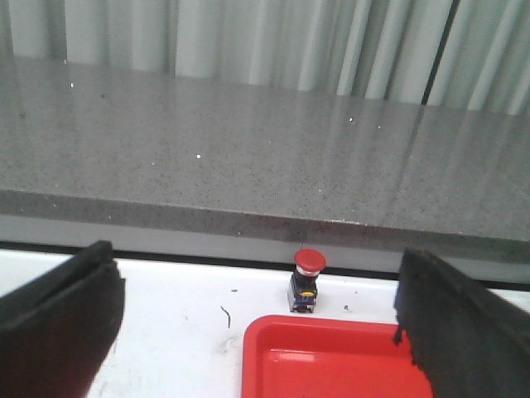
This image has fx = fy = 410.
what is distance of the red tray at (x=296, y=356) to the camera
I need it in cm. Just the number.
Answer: 45.6
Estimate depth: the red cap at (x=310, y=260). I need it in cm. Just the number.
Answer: 49.3
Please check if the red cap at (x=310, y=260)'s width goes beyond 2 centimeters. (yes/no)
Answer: Yes
